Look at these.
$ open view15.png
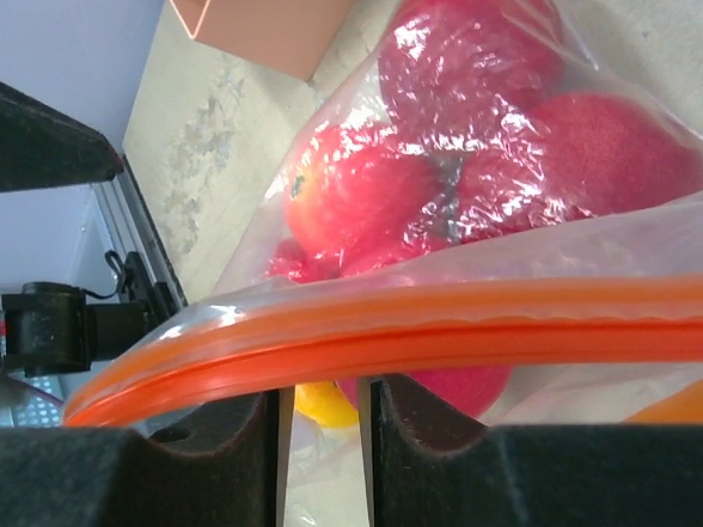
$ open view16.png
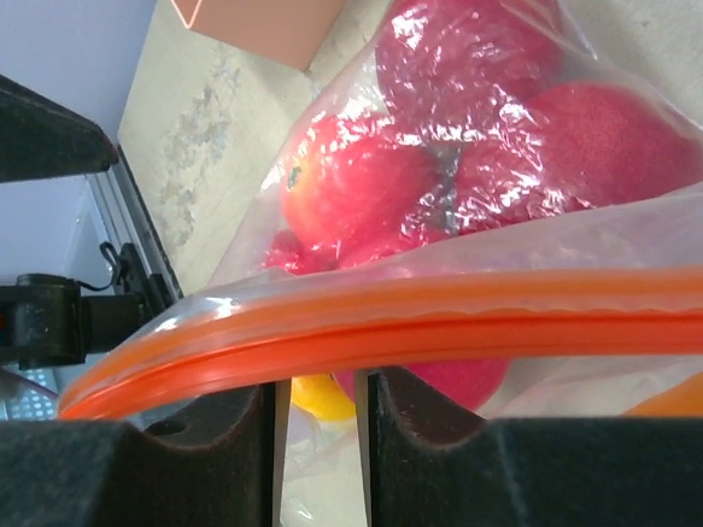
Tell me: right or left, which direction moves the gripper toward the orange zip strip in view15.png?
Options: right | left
right
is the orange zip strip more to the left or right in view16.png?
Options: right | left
right
